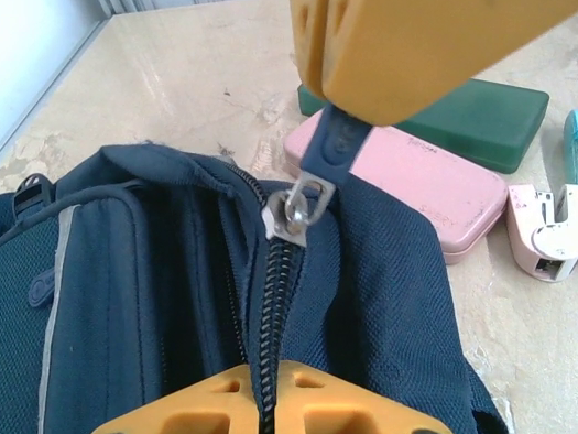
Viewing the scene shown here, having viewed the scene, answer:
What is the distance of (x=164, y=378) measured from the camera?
0.146 metres

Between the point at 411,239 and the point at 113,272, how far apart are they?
11.2cm

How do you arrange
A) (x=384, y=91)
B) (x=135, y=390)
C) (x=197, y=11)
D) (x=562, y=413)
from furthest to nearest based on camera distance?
(x=197, y=11) > (x=562, y=413) > (x=135, y=390) > (x=384, y=91)

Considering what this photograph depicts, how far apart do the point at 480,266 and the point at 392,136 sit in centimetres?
11.6

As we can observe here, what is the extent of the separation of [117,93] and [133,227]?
0.404 meters

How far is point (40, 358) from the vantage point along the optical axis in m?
0.174

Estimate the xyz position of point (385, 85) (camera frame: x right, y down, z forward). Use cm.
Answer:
(1.7, -2.3, 7.6)

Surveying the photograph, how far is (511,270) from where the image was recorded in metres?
0.281

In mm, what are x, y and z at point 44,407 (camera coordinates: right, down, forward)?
(-92, 72, 154)

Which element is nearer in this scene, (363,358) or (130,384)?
(363,358)

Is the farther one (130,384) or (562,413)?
(562,413)

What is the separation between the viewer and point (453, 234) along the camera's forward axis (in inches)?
11.00

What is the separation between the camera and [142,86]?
1.663 feet

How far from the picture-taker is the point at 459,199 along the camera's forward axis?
292 mm

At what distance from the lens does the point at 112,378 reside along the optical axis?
0.150 meters

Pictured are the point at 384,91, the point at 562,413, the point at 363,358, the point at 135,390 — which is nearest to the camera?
the point at 384,91

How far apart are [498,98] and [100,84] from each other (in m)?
0.448

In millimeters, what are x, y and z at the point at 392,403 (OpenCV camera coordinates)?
(17, 31, 71)

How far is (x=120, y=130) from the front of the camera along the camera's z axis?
457mm

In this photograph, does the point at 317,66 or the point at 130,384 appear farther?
the point at 130,384

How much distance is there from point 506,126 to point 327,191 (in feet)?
0.961

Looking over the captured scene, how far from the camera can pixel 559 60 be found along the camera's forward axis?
403mm

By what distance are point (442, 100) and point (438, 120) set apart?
0.081ft
